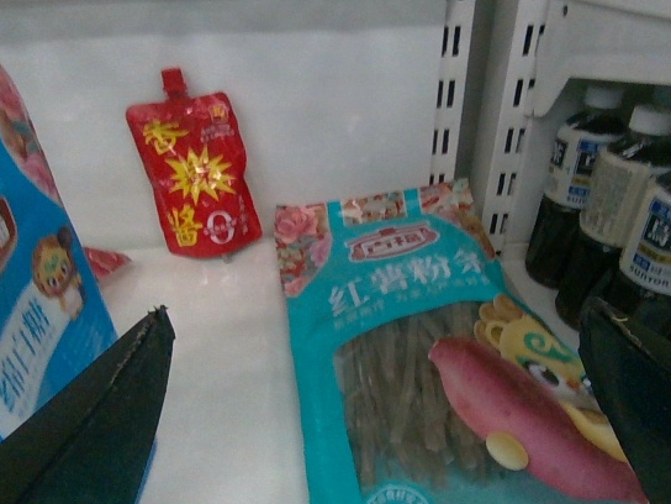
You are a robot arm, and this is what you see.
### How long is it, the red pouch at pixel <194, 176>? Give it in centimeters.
17 cm

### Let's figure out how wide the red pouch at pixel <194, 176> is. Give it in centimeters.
9 cm

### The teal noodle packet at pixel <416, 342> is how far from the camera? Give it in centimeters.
32 cm

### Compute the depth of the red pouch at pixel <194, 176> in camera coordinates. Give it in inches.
18 in

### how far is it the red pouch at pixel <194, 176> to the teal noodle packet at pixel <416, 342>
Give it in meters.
0.25 m

